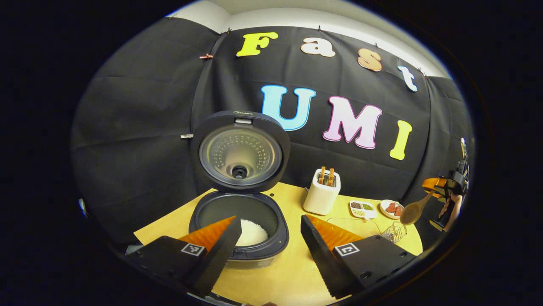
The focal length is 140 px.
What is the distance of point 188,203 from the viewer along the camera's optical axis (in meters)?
0.462

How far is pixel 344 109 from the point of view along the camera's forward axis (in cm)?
66.3

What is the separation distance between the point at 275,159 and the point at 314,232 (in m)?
0.244

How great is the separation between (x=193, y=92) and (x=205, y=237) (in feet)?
3.363

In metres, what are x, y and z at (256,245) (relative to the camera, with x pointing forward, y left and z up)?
(0.204, 0.028, -0.195)

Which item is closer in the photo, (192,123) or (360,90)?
(360,90)

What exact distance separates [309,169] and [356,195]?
39.6 cm

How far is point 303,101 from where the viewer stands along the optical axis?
72.0 cm

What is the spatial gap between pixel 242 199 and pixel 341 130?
2.187 feet

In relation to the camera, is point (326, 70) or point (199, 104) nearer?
point (326, 70)

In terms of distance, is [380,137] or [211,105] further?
[211,105]

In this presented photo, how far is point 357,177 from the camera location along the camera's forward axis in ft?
2.350

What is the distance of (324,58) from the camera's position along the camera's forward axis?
0.602 metres

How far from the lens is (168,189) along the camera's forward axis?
685 millimetres

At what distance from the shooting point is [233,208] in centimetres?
36.2

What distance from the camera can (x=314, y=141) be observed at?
2.474 feet

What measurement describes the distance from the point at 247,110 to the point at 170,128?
1.716 feet

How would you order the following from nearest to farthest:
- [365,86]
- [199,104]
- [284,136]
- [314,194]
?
[284,136], [314,194], [365,86], [199,104]

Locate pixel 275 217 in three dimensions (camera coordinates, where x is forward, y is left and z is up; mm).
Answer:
(298, -10, -172)

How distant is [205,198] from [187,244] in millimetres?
291

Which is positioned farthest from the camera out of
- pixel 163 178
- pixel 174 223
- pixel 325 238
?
pixel 163 178

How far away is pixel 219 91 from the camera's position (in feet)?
2.612

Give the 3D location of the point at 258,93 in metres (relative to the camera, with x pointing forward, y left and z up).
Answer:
(0.777, 0.086, 0.441)
